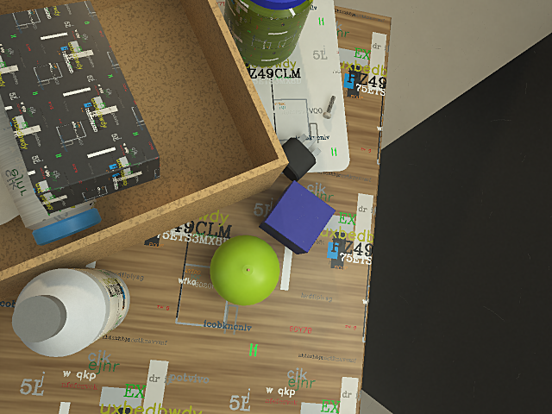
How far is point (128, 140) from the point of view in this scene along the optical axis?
1.077 ft

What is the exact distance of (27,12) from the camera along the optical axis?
350 millimetres

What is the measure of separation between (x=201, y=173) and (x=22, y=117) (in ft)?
0.622

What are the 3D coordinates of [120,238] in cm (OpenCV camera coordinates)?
(-13.3, 2.7, 37.1)

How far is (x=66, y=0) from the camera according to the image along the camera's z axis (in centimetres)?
44.4

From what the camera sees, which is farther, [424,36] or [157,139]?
[424,36]

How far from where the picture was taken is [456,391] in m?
0.643

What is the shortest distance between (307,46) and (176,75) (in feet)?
0.518

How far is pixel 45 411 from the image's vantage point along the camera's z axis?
1.379ft

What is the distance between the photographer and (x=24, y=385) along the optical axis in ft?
1.380

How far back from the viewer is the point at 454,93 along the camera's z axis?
59.01 inches

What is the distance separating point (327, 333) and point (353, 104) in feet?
0.866

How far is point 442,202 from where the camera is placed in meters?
0.758

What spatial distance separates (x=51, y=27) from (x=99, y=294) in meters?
0.217

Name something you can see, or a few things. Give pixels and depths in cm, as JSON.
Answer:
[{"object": "block", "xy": [297, 218], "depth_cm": 43.2}, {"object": "plug", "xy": [298, 157], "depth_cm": 46.0}, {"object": "bottle", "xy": [69, 310], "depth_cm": 30.9}]

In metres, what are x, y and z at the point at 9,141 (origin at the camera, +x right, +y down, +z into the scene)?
(-0.223, -0.055, 0.364)

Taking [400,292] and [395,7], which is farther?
[395,7]

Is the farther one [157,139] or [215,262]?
[157,139]
